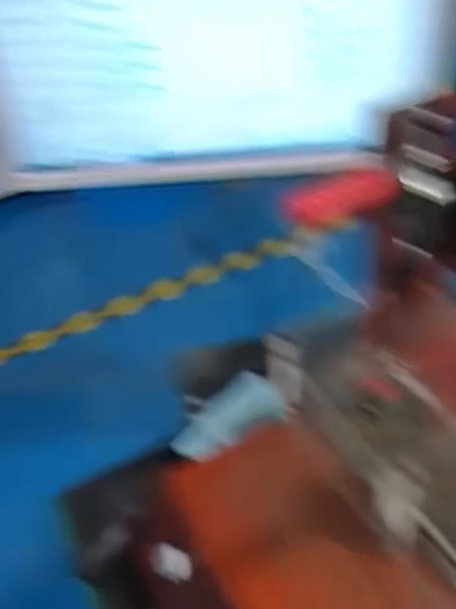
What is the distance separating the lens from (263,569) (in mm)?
516

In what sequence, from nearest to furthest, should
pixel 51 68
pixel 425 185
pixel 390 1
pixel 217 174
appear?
pixel 425 185 < pixel 390 1 < pixel 51 68 < pixel 217 174

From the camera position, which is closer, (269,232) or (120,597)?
(120,597)

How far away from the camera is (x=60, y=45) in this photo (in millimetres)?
619

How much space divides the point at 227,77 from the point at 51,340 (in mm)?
1605

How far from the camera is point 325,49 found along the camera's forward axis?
60.9 cm

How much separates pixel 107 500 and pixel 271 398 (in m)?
0.205

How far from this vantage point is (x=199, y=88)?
66.1 cm

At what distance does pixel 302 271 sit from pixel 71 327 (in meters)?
0.760

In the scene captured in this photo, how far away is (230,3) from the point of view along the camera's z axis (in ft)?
1.897

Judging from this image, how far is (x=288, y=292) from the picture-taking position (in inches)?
78.44

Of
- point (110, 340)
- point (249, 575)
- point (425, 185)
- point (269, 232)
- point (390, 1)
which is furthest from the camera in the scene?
point (269, 232)

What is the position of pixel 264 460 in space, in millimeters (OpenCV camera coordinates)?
(33, 137, 586)

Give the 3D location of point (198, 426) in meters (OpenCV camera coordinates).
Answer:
(-0.032, 0.137, 0.759)

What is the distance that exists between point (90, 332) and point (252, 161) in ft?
5.010

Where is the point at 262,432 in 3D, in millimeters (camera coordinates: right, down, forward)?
(33, 116, 605)

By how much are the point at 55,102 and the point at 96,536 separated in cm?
44.5

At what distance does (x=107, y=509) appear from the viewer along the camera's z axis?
2.367 feet

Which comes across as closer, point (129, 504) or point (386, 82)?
point (386, 82)

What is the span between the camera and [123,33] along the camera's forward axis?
2.010 ft

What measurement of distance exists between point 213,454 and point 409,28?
0.439m

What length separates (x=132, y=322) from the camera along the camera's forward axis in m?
2.113

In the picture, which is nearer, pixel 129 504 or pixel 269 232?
pixel 129 504
